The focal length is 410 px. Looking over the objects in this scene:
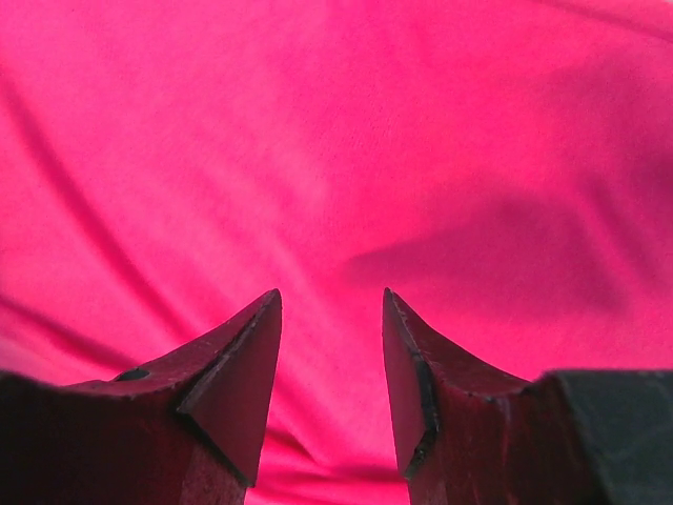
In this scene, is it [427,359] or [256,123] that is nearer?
[427,359]

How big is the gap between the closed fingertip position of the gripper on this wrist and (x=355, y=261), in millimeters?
28

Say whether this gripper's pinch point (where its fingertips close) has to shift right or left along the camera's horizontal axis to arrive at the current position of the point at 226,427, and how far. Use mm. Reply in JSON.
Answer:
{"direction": "left", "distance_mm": 19}

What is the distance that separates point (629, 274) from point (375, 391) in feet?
0.371

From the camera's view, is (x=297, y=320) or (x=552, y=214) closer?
(x=552, y=214)

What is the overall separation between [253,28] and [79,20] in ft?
0.253

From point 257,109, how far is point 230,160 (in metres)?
0.024

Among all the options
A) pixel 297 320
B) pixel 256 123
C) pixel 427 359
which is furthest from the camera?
pixel 297 320

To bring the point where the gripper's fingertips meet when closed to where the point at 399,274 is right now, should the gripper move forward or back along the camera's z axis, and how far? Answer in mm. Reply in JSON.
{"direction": "forward", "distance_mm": 20}

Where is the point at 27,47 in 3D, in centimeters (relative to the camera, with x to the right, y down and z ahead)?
(-13.7, -8.7, 17.6)

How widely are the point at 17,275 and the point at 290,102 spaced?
17.8 centimetres

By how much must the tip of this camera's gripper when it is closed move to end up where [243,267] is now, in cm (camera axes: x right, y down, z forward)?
(-4.0, -1.1, 3.6)

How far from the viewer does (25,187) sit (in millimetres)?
199

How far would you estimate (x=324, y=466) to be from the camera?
207 mm

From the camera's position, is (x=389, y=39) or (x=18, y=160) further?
(x=18, y=160)

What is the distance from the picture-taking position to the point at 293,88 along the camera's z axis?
0.156 metres

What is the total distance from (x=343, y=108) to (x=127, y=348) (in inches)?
6.50

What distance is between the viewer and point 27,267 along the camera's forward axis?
0.701 ft

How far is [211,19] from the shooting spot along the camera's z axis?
15.5cm

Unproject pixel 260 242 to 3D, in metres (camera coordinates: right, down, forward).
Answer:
(-0.037, -0.003, 0.179)

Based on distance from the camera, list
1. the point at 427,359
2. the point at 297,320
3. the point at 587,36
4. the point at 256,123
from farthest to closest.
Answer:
the point at 297,320
the point at 256,123
the point at 587,36
the point at 427,359

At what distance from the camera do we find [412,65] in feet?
0.474

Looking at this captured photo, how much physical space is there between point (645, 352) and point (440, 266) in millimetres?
85

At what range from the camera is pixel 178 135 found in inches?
6.80

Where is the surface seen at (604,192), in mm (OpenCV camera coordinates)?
(90, -20, 143)

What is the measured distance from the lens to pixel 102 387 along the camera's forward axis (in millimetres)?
66

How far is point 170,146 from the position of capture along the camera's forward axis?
17.5cm
